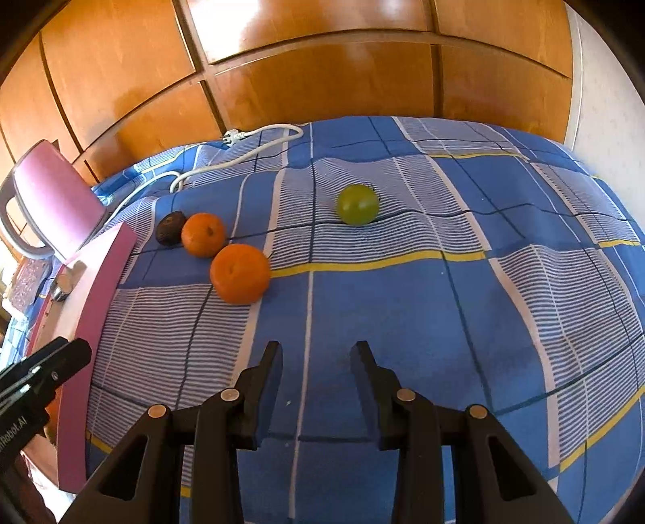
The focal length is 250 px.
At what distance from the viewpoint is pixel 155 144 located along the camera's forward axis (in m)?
0.366

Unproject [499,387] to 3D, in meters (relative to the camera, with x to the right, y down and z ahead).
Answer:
(0.091, 0.053, 0.090)

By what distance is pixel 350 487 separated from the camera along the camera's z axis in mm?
82

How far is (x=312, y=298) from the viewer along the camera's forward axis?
15.7 centimetres

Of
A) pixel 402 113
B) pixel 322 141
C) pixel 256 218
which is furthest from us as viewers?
pixel 402 113

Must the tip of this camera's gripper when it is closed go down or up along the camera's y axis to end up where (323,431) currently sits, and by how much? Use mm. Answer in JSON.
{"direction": "down", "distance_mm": 35}

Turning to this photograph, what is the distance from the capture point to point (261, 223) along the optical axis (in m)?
0.214

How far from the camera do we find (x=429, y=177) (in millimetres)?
215

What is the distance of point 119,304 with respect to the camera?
189mm

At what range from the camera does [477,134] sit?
0.880 feet

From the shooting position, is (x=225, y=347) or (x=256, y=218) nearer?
(x=225, y=347)

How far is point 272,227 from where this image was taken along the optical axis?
0.682 feet

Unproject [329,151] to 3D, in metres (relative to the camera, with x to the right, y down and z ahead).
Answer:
(0.015, -0.156, 0.270)

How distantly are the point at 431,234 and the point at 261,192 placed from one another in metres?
0.166

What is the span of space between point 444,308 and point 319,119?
14.93 inches

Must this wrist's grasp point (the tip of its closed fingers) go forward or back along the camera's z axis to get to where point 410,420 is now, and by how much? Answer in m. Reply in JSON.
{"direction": "back", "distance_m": 0.065}

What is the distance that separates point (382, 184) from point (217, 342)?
0.643 feet

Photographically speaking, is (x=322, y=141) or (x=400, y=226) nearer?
(x=400, y=226)

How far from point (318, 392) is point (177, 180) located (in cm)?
29.2

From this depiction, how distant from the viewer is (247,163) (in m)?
0.295

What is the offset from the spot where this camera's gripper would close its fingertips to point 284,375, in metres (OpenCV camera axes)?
(-0.019, 0.015, -0.002)

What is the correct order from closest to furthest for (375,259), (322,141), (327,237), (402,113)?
(375,259), (327,237), (322,141), (402,113)

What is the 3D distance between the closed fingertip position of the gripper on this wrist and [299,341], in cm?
1.5

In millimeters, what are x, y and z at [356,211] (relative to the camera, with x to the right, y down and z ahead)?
(29, -52, 179)

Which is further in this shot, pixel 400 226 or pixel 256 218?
pixel 256 218

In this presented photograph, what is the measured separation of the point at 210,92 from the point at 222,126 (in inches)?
2.93

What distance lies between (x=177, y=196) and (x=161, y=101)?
0.859ft
